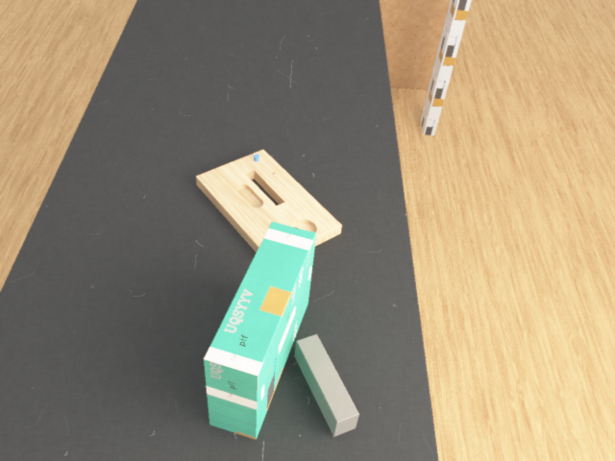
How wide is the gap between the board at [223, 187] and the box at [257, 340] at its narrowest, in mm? 38
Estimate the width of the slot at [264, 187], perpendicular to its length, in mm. 15
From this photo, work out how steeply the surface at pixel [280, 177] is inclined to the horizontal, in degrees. 1
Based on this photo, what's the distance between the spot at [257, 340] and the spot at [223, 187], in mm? 345
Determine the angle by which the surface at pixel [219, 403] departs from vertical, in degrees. 0
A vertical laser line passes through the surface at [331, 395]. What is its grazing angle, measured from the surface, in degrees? 89
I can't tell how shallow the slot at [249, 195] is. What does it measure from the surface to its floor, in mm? 8
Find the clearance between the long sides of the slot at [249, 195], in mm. 20
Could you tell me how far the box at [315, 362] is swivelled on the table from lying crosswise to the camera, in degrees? 66
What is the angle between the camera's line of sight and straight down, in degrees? 44
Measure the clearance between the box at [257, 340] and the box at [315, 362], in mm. 7
